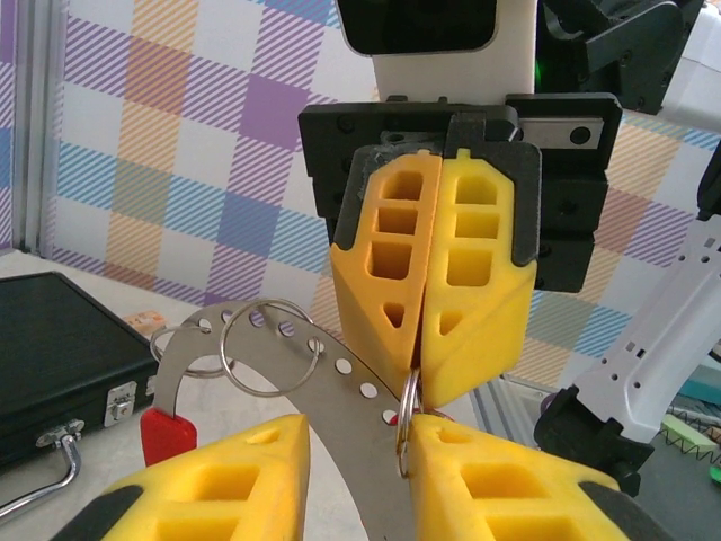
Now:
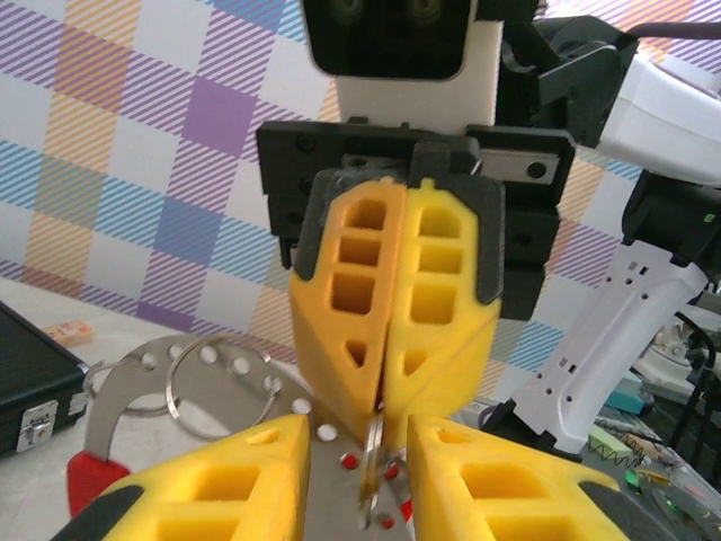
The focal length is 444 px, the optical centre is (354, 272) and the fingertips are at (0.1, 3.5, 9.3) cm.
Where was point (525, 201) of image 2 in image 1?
[570, 168]
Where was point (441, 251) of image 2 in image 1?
[477, 218]
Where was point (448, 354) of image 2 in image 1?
[485, 314]
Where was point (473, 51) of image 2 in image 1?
[506, 16]
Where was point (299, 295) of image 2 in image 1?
[339, 263]
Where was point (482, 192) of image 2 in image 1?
[519, 158]
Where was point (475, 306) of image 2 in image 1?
[511, 268]
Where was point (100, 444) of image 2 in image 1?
[167, 401]
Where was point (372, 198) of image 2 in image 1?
[409, 170]
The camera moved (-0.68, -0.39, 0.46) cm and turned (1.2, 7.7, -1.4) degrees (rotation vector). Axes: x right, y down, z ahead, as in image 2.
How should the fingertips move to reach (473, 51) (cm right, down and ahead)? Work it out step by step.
In image 1: (506, 16)
Lens distortion: small
Without the rotation = (506, 16) rotated by (-1.2, -7.7, 1.4) degrees = (446, 40)
Shift in x = 446 - 473 = -27 px
Pixels from centre = 446 - 354 = 92 px
Depth = (focal length × move right - pixels from centre × move ahead) / shift = (444 × (-0.68) - 92 × 0.46) / (-27) = (-301.92 - 42.32) / (-27) = -344.24 / (-27) = 12.7 cm
Right of the camera = (x - centre x) × depth / focal length = (473 - 354) × 12.7 / 444 = 3.4 cm
Down from the camera = (y - centre y) × depth / focal length = (51 - 272) × 12.7 / 444 = -6.3 cm
From the fingertips = (right, down, depth) - fingertips = (3.4, -6.3, 12.7) - (0.1, 3.5, 9.3) = (3.3, -9.8, 3.4) cm
Between the fingers? no
